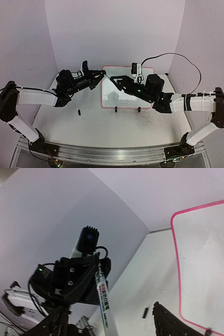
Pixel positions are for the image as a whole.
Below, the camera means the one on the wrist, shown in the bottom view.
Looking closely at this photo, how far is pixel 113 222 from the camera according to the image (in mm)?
746

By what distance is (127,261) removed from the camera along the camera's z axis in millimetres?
784

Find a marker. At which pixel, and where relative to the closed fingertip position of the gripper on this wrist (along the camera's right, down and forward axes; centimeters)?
(103, 298), offset (-0.8, -0.6, 2.0)

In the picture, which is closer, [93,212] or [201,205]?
[201,205]

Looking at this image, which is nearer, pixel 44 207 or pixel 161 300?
pixel 161 300

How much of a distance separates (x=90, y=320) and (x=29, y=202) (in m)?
0.769

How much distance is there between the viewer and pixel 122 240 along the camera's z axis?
0.771m

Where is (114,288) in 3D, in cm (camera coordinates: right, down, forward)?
(3.3, 21.2, 68.5)

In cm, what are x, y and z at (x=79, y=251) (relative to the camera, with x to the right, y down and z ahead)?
(-5.7, -0.1, 22.6)

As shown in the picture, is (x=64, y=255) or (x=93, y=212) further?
(x=93, y=212)

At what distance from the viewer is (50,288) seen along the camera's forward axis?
0.170 meters

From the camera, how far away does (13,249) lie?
51.0cm

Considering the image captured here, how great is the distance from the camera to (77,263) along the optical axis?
0.172 m

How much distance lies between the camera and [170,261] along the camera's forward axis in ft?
1.582

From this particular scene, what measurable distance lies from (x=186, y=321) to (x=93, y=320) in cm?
51.6

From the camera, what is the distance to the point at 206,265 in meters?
0.178

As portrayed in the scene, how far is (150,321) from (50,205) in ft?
2.409

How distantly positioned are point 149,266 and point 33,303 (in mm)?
522
